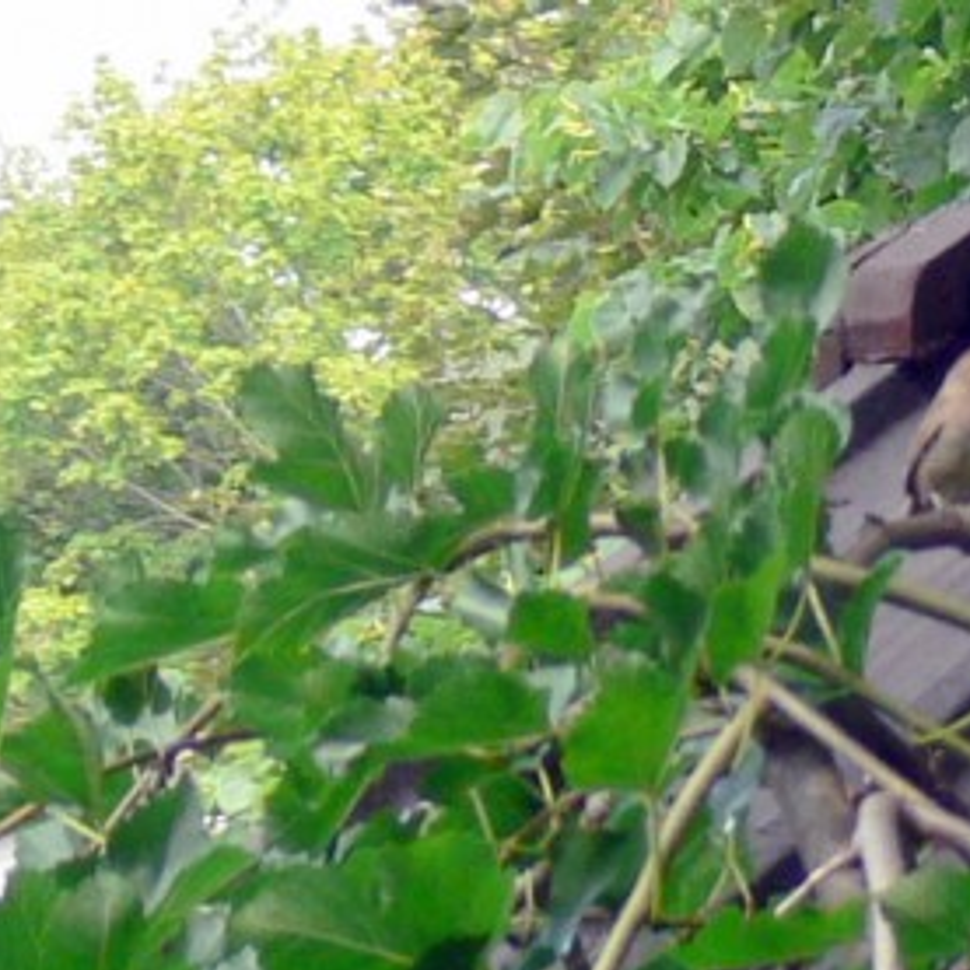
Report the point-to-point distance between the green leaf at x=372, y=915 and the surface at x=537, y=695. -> 0.5 feet
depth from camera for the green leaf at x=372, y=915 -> 8.0 feet
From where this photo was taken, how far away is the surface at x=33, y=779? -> 8.9 feet
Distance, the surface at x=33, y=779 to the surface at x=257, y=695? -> 0.4 feet
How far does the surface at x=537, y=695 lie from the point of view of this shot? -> 8.4 feet
